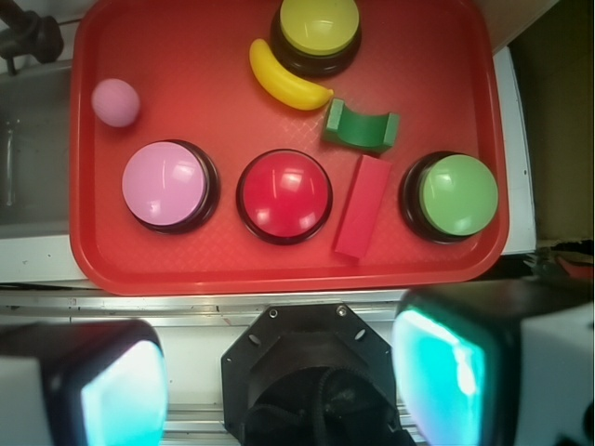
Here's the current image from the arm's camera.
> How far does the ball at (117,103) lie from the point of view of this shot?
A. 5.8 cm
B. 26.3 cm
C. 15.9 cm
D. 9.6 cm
B. 26.3 cm
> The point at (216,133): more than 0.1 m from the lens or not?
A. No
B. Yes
B. Yes
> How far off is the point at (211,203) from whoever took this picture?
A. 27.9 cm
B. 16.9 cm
A. 27.9 cm
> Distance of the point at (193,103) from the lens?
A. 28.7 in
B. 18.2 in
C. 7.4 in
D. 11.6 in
D. 11.6 in
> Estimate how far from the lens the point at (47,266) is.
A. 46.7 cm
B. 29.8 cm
B. 29.8 cm
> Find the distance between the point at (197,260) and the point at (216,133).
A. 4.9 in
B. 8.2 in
A. 4.9 in
